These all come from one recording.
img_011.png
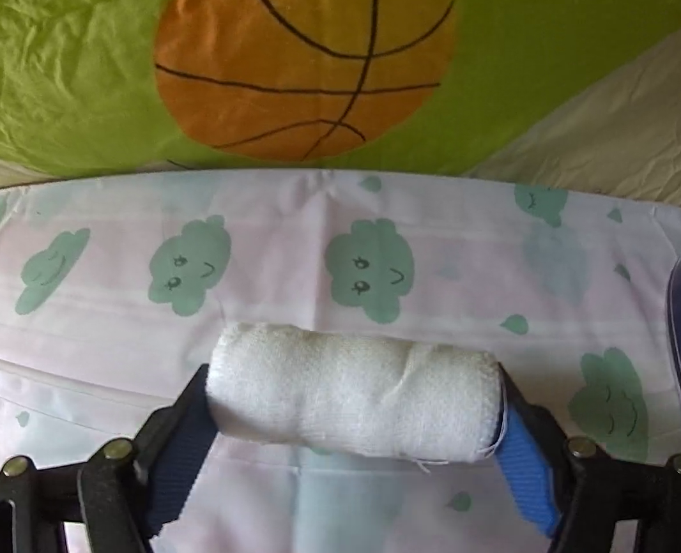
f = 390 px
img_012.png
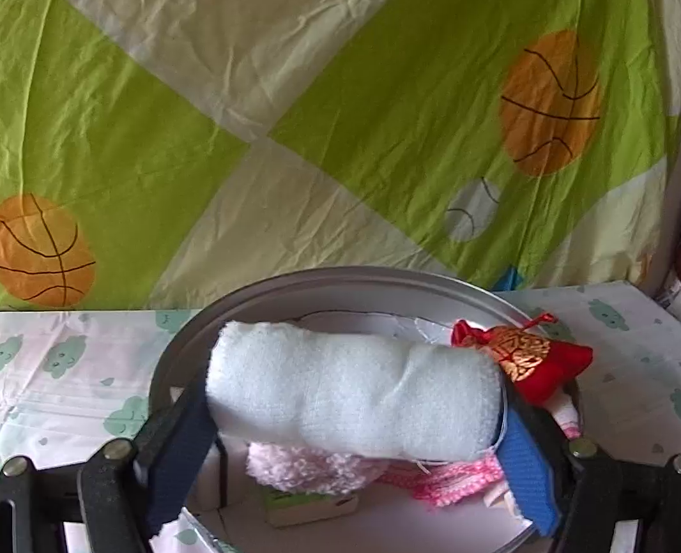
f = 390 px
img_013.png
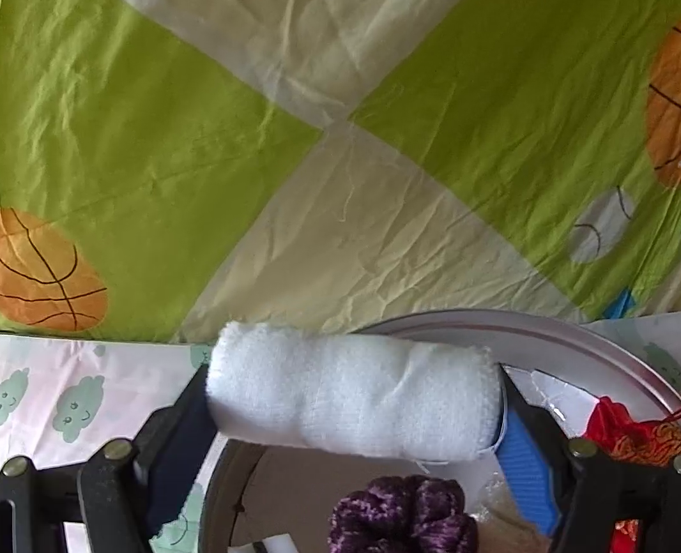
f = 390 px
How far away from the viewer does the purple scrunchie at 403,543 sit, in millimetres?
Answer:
About 110 millimetres
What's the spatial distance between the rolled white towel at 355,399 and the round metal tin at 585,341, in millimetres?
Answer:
About 204 millimetres
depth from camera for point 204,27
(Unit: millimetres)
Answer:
About 159 millimetres
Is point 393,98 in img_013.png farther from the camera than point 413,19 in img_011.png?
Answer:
Yes
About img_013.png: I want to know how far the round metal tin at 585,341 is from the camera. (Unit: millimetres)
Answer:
About 221 millimetres
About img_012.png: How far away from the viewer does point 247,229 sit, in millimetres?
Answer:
About 373 millimetres
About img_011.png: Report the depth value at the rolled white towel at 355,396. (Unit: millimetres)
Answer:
About 93 millimetres
